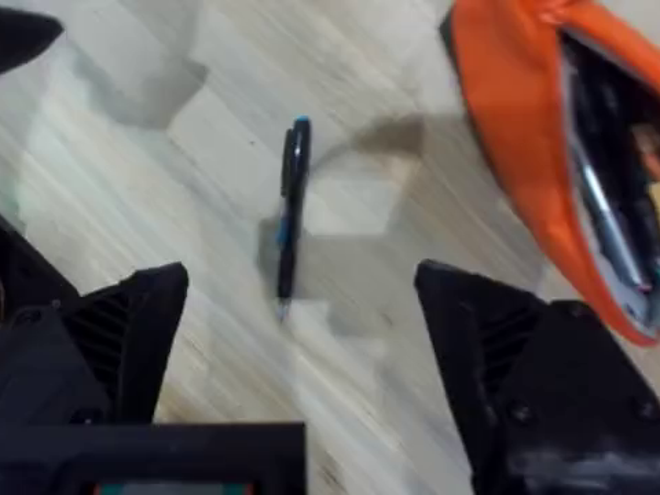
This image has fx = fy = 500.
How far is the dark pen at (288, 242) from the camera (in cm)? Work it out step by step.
True size ≈ 14.9 cm
Opposite edges: (283, 319), (299, 116)
Apparent size = sqrt((299 - 283)^2 + (319 - 116)^2) = 204 px
Depth = focal length * true size / apparent size = 500 * 14.9 / 204 = 36.5 cm
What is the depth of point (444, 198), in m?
0.338
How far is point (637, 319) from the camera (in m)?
0.274
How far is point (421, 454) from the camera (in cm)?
37.9
